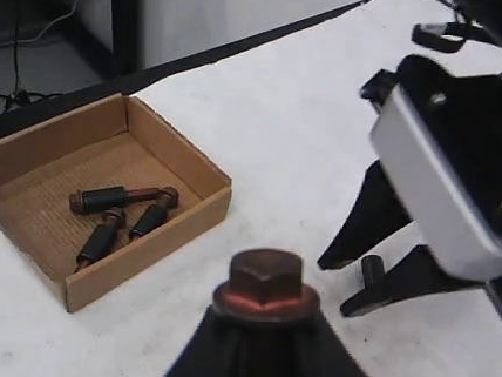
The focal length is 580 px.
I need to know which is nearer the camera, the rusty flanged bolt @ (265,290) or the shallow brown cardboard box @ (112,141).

That's the rusty flanged bolt.

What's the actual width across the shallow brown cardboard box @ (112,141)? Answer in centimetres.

Around 16.2 cm across.

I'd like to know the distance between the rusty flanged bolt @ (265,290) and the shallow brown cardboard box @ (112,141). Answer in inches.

My estimate is 18.5 in.

